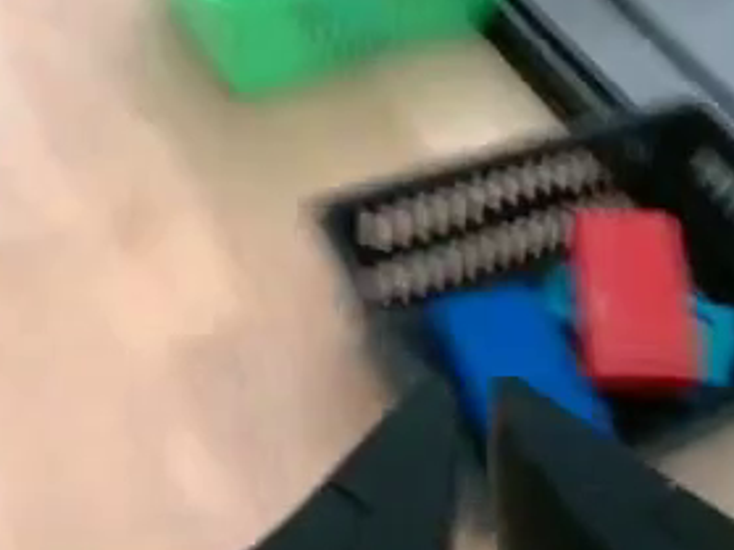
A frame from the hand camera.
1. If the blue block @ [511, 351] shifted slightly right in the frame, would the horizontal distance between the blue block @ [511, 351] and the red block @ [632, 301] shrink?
yes
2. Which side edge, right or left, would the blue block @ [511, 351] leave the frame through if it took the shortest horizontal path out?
right
